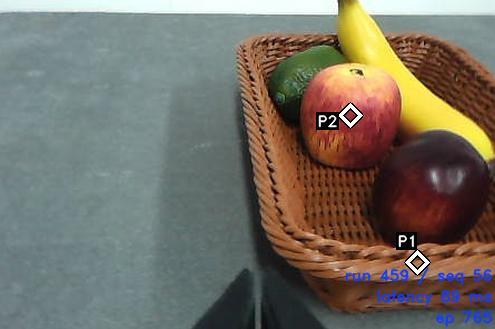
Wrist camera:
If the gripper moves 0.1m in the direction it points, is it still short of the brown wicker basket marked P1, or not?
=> No.
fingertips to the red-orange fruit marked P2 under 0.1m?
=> No.
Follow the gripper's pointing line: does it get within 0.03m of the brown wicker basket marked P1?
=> No.
